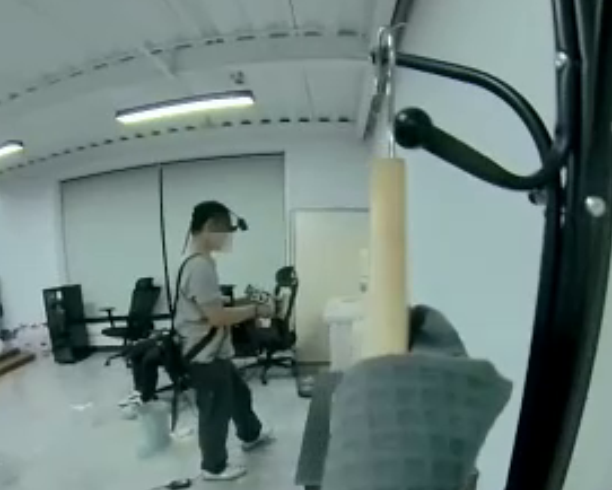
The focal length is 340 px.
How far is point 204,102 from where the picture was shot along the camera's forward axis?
9.078 feet

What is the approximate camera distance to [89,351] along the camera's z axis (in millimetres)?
4293

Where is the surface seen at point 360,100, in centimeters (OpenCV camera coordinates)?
(47.8, -140.9, 333.4)

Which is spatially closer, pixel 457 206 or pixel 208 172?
pixel 457 206

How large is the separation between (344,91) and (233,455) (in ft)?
10.718

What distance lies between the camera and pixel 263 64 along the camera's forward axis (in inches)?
103.59

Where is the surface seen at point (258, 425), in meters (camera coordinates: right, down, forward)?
(-0.353, 1.158, 2.055)

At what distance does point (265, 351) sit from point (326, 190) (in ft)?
6.492

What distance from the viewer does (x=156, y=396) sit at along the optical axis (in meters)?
2.687

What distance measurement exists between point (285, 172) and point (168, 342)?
2426mm

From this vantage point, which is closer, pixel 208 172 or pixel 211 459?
pixel 211 459

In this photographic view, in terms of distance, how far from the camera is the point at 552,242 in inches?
7.95

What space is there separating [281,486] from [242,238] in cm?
309.8

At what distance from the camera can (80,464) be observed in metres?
1.872

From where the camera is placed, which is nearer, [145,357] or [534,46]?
[534,46]

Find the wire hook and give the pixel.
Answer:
[382,59]

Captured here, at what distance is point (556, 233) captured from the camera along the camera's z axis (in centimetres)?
20.0

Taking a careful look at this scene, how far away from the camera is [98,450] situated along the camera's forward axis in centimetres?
204.6
